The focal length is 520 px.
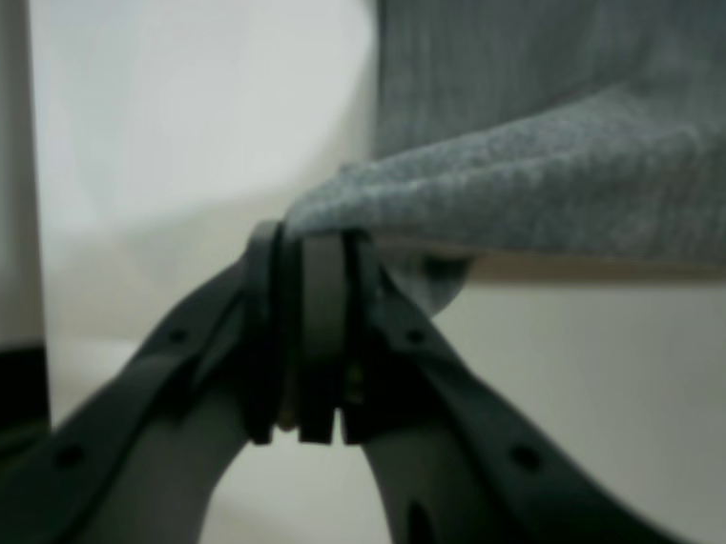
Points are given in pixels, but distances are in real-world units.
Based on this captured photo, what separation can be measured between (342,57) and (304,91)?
0.083 feet

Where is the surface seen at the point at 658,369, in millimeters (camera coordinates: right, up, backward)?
(114, -38, -215)

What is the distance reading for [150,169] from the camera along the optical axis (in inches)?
11.78

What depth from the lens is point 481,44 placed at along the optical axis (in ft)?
0.75

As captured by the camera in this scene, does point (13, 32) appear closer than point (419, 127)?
No

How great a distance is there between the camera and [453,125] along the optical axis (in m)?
0.24

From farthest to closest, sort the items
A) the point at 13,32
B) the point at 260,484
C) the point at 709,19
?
1. the point at 13,32
2. the point at 260,484
3. the point at 709,19

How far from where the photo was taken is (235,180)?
11.12 inches

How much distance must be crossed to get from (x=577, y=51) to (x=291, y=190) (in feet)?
0.46

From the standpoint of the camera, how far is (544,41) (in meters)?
0.22

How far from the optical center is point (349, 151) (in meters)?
0.26

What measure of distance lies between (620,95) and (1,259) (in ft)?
1.70

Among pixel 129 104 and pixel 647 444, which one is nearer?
pixel 647 444

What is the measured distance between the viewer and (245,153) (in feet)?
0.92

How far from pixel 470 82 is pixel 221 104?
137mm

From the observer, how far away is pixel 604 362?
22.1 centimetres

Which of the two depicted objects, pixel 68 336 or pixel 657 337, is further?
pixel 68 336

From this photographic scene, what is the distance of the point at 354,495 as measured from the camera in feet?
0.85

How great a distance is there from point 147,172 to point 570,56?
227 millimetres

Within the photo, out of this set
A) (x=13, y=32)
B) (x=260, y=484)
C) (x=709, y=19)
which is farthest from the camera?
(x=13, y=32)

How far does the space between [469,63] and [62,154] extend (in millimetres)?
254

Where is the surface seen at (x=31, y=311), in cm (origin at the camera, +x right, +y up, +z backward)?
(-33.9, -4.0, -49.2)

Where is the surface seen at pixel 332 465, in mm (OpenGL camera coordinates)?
(-16, -100, -264)
